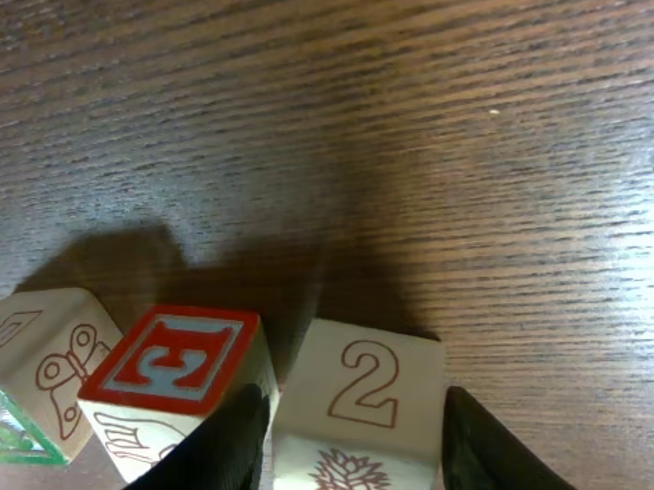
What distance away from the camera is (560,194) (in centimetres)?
7.6

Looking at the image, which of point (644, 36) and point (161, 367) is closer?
point (644, 36)

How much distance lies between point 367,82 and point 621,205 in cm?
4.8

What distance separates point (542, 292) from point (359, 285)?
0.122ft

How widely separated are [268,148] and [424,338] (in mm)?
53

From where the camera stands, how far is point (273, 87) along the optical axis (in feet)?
0.256

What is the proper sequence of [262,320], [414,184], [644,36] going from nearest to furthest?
[644,36]
[414,184]
[262,320]

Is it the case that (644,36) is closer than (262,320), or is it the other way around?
(644,36)

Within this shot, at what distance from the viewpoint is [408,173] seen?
0.081m

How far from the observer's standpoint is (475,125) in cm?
7.3

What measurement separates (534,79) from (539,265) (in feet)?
0.114

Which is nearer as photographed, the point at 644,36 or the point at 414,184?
the point at 644,36

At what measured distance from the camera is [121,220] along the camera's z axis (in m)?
0.103

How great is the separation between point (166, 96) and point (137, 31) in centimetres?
1.1

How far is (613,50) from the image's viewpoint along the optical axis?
0.063 metres

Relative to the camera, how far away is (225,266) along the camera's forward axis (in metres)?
0.103

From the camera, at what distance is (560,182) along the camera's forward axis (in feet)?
0.245

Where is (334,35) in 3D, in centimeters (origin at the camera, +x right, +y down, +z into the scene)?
(0.1, -3.3, 7.1)

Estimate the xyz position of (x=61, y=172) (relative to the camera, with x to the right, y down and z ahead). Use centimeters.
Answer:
(-5.7, -1.6, 10.0)

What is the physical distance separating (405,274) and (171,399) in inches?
2.08

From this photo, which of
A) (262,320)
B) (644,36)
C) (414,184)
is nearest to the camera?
(644,36)

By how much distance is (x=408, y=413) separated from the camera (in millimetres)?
82

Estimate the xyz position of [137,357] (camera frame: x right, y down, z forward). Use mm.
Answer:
(-41, 25, 100)
